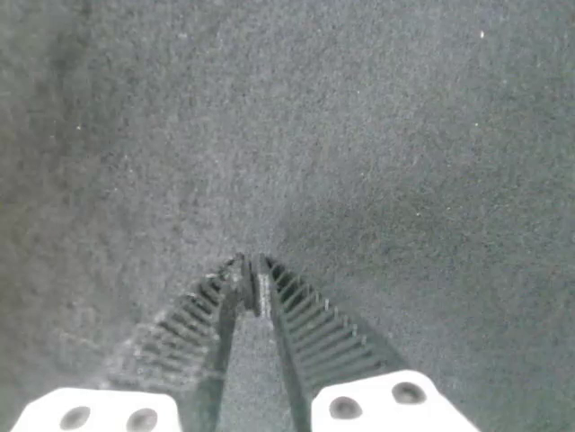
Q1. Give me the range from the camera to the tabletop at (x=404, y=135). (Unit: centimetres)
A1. 13.5cm

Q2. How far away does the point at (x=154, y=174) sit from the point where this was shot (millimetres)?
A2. 135mm

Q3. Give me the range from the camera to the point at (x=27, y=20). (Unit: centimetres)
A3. 12.6cm

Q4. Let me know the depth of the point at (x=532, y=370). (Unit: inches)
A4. 5.9in

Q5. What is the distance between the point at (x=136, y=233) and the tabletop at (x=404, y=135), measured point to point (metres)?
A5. 0.095m

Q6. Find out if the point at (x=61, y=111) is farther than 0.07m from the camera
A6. Yes

